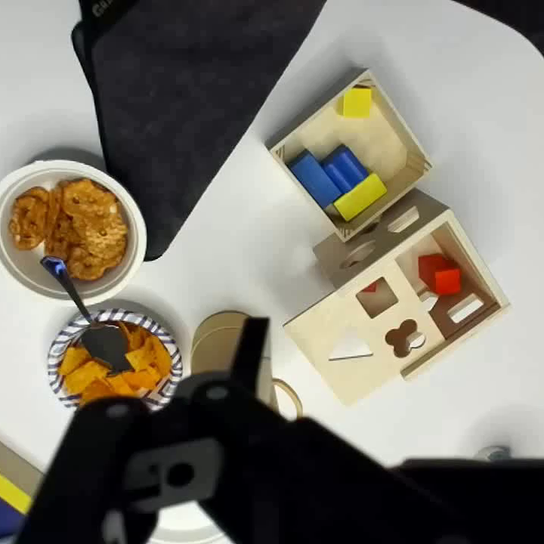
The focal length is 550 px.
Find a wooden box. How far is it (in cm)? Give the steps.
Location: (378, 137)
Endpoints: (318, 109), (392, 204)
Size in pixels = √((392 - 318)² + (204 - 109)²) = 120 px
Actual size ≈ 13.5 cm
Distance from the camera = focal length × actual size / size in pixels = 550 × 13.5 / 120 = 61.9 cm
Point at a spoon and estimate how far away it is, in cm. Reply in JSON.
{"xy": [102, 337], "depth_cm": 64.0}
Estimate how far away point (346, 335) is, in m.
0.60
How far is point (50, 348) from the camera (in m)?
0.63
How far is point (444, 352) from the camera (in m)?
0.60
